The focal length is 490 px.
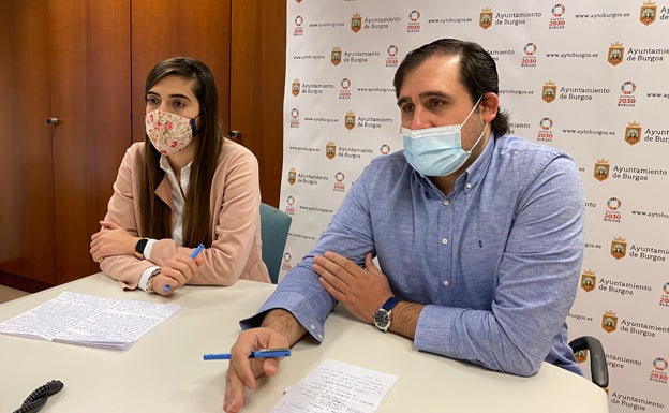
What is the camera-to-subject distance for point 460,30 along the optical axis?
2.63m

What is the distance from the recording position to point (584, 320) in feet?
7.95

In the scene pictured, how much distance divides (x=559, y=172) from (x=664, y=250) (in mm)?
1364

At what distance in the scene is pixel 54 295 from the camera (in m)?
1.47

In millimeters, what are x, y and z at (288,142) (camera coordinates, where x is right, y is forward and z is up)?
(-297, 3164, 419)

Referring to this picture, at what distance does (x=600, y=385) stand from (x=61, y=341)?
139 cm

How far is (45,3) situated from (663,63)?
4445 millimetres

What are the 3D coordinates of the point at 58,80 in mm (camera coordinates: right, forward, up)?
(-2328, 4098, 1058)

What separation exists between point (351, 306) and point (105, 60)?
347 cm

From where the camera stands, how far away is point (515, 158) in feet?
4.47

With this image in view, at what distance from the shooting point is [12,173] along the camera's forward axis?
4.42 meters

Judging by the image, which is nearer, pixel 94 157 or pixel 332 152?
pixel 332 152

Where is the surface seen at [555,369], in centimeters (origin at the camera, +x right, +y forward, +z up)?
(52, 114, -38)

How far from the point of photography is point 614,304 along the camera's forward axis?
2.34 m

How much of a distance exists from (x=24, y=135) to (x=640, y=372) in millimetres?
4880

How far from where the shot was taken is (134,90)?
149 inches

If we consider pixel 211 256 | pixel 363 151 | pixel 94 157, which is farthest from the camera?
pixel 94 157

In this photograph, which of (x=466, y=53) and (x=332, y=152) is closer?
(x=466, y=53)

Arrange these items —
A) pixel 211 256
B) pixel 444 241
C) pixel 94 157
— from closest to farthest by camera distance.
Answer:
pixel 444 241 < pixel 211 256 < pixel 94 157

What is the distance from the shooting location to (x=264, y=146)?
3.34m

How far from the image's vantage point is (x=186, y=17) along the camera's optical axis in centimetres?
350

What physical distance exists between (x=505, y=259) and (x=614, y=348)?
5.13ft

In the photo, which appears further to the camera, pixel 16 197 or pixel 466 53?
pixel 16 197
